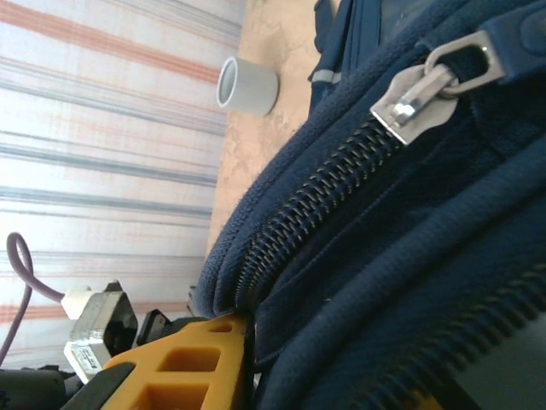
From the camera's view, to sweep the cup away from the gripper, do you sweep to the left?
[1] no
[2] yes
Answer: [2] yes
Which side of the gripper, from the camera's view, would a correct description put the cup on, right or left?
[1] right
[2] left
Answer: [2] left
